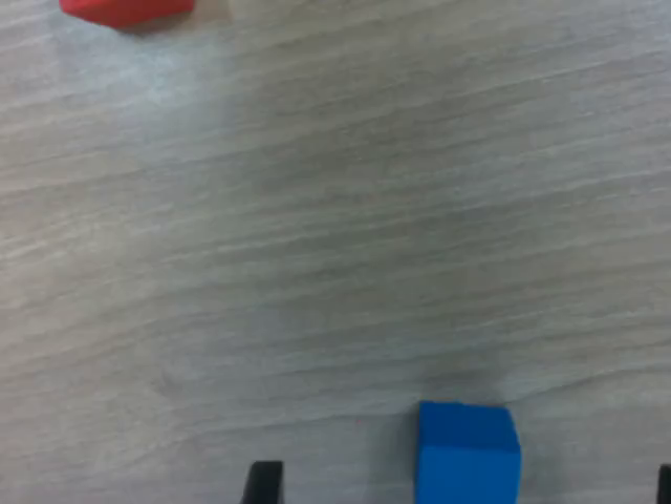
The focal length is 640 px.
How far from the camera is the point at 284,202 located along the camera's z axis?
0.180 meters

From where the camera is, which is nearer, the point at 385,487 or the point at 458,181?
the point at 458,181

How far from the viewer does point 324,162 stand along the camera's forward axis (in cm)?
17.7

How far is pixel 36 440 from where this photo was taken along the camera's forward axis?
0.205 metres

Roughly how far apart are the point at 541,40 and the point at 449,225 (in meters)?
0.052

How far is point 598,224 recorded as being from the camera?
6.76 inches

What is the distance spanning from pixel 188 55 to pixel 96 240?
0.060m

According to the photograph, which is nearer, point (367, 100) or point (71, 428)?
point (367, 100)

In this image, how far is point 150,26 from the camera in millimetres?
174

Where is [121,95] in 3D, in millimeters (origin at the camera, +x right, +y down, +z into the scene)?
(-59, -44, 179)

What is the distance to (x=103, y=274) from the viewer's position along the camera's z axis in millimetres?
191

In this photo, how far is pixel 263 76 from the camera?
0.174m

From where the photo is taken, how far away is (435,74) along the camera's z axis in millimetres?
169

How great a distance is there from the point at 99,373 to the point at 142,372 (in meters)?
0.014

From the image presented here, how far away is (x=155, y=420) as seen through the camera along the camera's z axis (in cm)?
19.9

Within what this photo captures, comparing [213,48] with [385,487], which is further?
[385,487]

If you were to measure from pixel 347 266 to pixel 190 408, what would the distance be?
0.066m

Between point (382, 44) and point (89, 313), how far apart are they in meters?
0.115

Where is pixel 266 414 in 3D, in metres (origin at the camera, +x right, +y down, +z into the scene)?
(-0.020, 0.048, 0.194)

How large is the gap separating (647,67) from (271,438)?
14.6cm

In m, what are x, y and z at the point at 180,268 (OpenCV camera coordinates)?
(-0.045, 0.004, 0.188)
